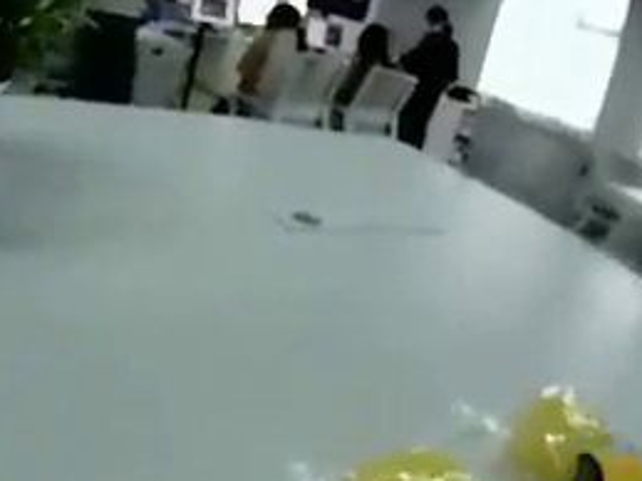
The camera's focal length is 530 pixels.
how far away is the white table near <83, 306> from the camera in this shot 388 mm
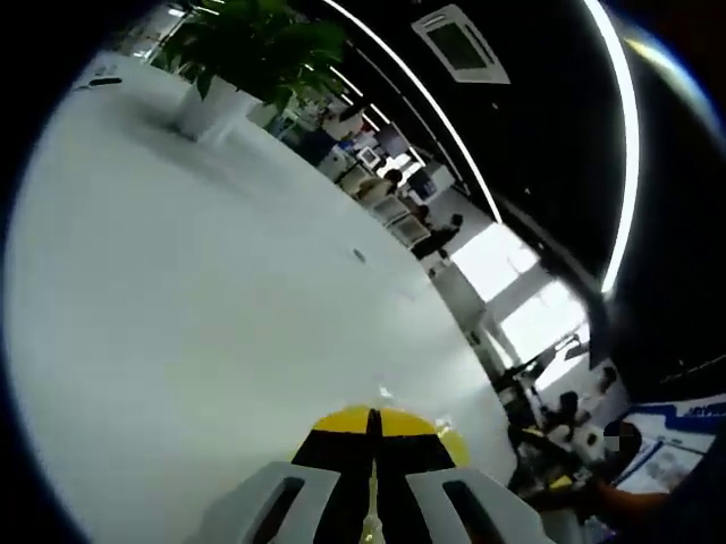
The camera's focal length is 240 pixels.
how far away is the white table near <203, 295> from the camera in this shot 170 mm
